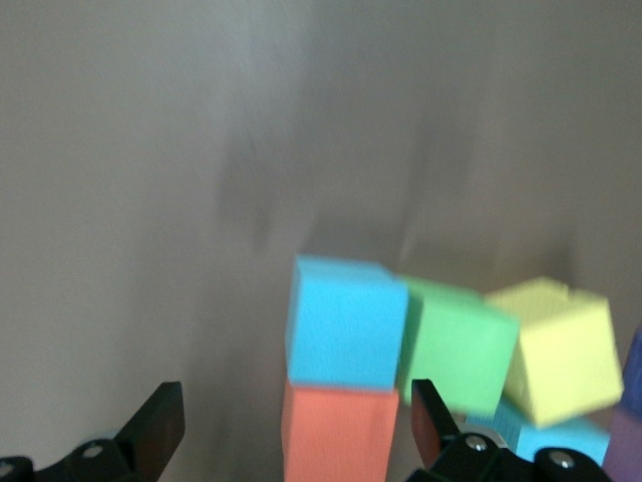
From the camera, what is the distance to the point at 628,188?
28.8 cm

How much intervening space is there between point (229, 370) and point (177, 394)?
0.426 ft

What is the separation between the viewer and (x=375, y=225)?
10.52 inches

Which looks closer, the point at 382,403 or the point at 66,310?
the point at 382,403

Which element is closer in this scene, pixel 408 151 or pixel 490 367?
pixel 490 367

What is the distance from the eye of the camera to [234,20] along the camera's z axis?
0.782 feet

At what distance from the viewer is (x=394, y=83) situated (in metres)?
0.256

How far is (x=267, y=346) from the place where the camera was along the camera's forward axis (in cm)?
26.9

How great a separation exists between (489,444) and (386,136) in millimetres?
201

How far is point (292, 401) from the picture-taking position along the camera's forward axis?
0.694ft

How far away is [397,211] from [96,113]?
0.201 meters

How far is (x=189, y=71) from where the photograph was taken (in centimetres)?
23.9

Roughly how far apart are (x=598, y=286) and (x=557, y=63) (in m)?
0.169

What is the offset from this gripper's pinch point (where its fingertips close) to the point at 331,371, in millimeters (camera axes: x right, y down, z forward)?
(15, 10, 46)

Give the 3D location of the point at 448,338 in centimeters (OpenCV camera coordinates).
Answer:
(7.1, 5.4, 21.8)

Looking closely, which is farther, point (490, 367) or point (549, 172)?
point (549, 172)

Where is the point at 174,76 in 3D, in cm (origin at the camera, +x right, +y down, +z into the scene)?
(-9.2, -10.2, 23.8)

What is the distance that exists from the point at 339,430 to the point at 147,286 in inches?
5.90

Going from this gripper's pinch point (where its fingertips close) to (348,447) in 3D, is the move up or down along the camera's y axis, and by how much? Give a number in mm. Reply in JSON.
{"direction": "down", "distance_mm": 52}

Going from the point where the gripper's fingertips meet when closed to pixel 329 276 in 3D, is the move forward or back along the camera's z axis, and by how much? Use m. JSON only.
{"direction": "forward", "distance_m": 0.050}

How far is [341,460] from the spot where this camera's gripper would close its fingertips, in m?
0.079

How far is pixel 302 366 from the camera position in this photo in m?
0.207

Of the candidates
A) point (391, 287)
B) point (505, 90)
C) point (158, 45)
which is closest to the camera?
point (391, 287)

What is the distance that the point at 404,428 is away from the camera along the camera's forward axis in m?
0.290

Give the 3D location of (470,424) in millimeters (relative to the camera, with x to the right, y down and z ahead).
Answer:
(110, 135, 286)

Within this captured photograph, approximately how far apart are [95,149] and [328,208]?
15.0cm

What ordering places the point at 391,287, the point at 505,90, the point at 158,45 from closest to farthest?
the point at 391,287, the point at 158,45, the point at 505,90
